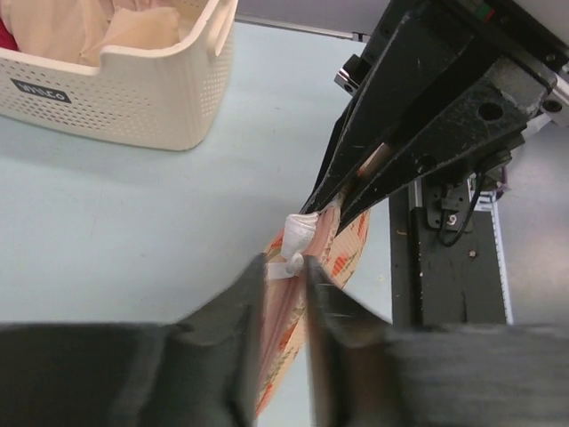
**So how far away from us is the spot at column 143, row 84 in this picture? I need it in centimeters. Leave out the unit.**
34.7

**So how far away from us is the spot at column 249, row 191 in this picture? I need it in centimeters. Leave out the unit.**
48.2

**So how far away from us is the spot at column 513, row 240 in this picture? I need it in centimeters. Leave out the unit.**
50.4

